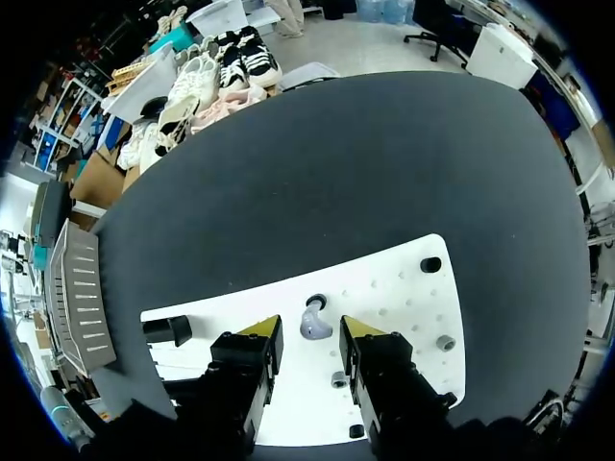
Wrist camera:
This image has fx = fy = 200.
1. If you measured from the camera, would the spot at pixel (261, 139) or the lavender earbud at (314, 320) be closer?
The lavender earbud at (314, 320).
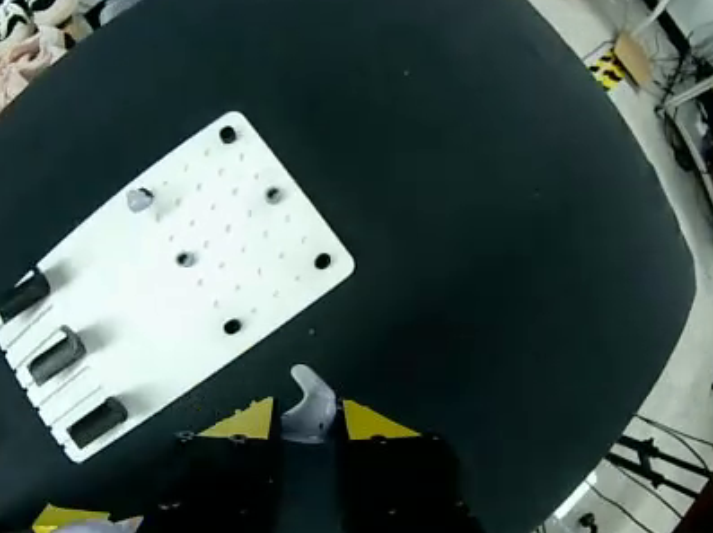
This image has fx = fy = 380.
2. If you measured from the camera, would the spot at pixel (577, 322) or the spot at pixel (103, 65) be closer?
The spot at pixel (103, 65).
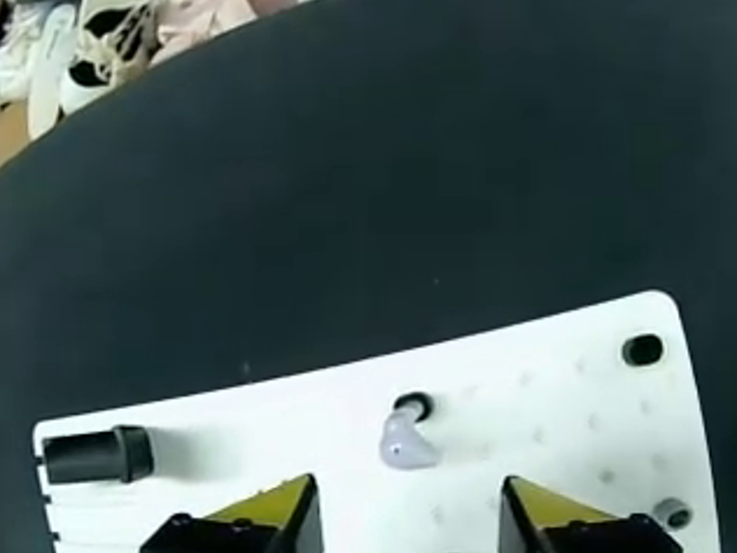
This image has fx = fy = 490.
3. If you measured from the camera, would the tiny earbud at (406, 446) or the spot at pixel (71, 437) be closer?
The tiny earbud at (406, 446).
